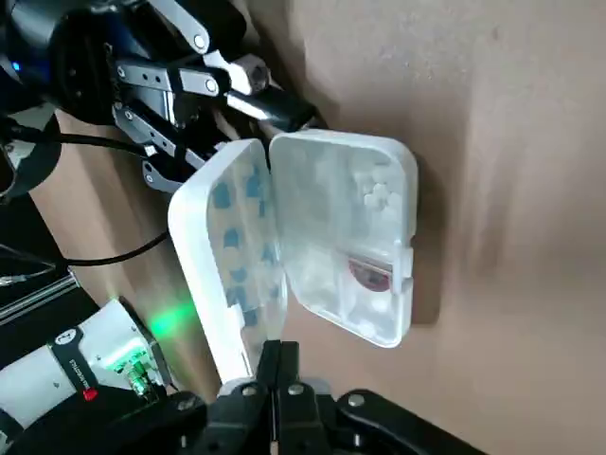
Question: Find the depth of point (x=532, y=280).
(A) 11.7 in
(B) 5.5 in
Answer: (B)

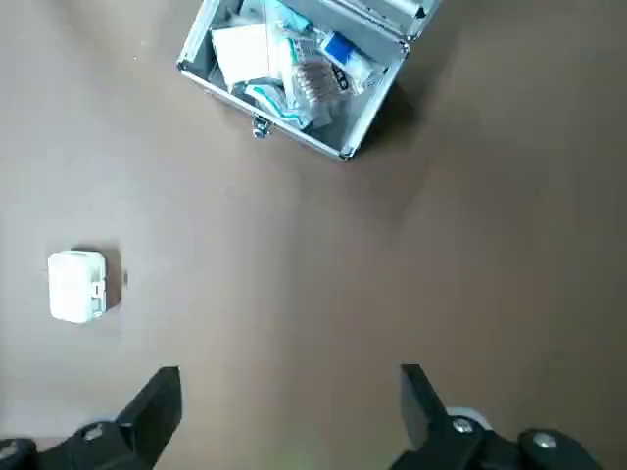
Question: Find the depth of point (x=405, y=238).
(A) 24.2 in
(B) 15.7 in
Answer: (A)

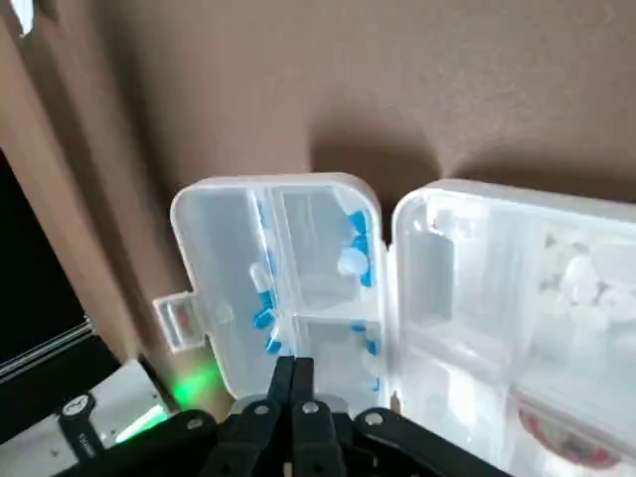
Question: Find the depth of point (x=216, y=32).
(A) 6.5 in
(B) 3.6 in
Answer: (A)

